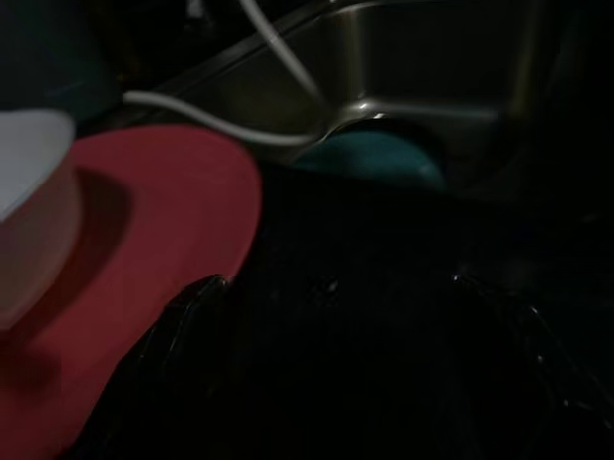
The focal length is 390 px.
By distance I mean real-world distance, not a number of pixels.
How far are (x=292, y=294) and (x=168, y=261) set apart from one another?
0.187 ft

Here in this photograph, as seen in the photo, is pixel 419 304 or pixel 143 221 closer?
pixel 419 304

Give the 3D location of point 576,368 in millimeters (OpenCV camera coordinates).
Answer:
(46, 25, 69)

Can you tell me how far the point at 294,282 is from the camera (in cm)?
14.7

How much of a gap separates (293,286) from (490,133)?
536 mm

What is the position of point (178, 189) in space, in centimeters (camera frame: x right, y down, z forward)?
(-6.8, -2.0, 19.4)

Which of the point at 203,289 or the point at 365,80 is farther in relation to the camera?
the point at 365,80

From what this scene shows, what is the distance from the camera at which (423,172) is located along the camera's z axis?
47.9 centimetres

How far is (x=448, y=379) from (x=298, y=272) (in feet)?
0.214

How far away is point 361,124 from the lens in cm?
53.6

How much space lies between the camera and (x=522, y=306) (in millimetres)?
85

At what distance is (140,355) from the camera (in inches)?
2.97

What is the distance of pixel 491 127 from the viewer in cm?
58.6

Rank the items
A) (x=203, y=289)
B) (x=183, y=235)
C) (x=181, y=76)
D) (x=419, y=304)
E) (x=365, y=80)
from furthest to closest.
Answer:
(x=365, y=80)
(x=181, y=76)
(x=183, y=235)
(x=419, y=304)
(x=203, y=289)

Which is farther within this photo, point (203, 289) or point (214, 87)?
point (214, 87)

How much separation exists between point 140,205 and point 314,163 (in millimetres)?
319

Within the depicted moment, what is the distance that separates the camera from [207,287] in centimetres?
9.9

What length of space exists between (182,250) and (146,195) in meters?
0.052

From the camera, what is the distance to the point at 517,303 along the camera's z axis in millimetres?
86

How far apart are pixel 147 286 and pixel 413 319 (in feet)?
0.335

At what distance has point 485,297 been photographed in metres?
0.091

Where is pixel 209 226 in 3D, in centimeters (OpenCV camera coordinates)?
(-4.5, -0.1, 16.7)

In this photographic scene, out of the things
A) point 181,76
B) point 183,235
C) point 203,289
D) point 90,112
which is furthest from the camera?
point 181,76
